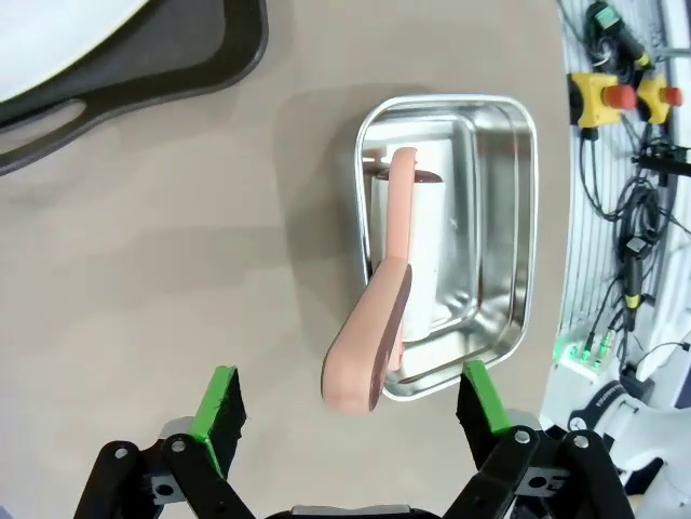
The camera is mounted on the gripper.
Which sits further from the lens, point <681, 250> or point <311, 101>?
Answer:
point <681, 250>
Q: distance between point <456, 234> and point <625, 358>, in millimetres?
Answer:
846 mm
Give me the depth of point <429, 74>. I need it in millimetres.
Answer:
243 mm
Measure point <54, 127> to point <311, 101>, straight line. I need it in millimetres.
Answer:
156 mm
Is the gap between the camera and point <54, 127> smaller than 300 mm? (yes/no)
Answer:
yes
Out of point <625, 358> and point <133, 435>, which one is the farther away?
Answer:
point <625, 358>
